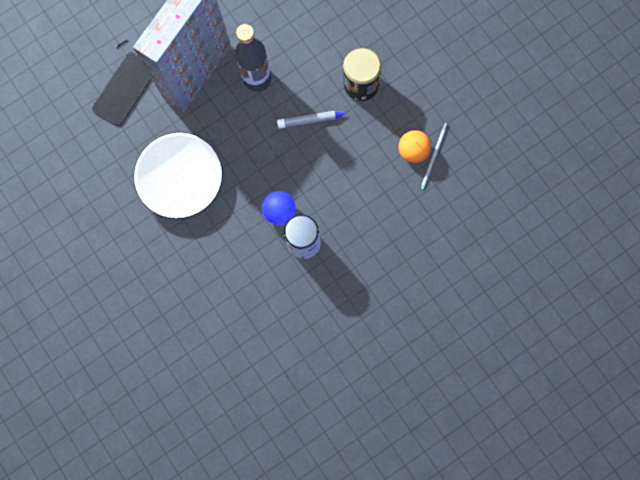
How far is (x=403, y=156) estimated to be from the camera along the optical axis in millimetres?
1775

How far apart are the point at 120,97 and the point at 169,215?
0.939 ft

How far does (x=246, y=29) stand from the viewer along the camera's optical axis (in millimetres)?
1625

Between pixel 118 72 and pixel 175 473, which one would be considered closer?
pixel 175 473

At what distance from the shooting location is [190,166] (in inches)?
71.47

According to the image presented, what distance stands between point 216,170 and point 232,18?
1.124ft

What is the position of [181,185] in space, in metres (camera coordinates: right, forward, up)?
(-0.283, 1.808, 0.111)

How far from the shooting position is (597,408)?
1.707 meters

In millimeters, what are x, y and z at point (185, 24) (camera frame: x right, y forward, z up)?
(-242, 1592, 388)

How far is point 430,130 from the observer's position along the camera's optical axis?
181.9cm

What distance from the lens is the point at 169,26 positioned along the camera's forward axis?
158.6 cm

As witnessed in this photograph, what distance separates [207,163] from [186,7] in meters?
0.338

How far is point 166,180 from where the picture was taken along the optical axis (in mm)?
1811

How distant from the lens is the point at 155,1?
1889 mm

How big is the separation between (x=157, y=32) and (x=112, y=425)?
756 millimetres
